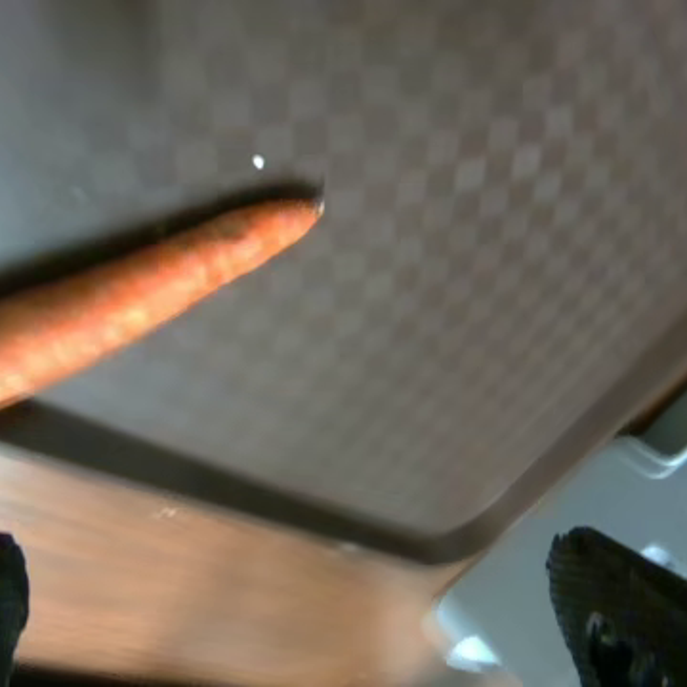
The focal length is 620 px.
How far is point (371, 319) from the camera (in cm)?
24.9
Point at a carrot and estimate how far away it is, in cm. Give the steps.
Position in the image: (42, 333)
Opposite edges: (98, 267), (131, 342)
Apparent size = √((131 − 98)² + (342 − 267)²) = 82 px
Physical size ≈ 2.4 cm
Depth = focal length × physical size / apparent size = 620 × 2.4 / 82 = 18.1 cm
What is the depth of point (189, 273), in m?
0.186
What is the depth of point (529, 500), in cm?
34.6
